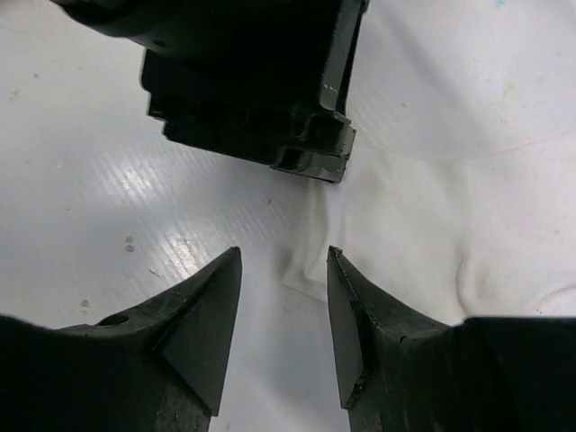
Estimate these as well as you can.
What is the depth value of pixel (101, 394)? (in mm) 51 mm
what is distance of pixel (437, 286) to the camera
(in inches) 7.9 in
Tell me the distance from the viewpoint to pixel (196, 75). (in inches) 4.4 in
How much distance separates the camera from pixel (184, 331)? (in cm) 7.7 cm
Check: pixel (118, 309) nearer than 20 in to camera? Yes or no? yes
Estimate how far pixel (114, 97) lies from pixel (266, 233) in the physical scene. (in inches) 4.8 in
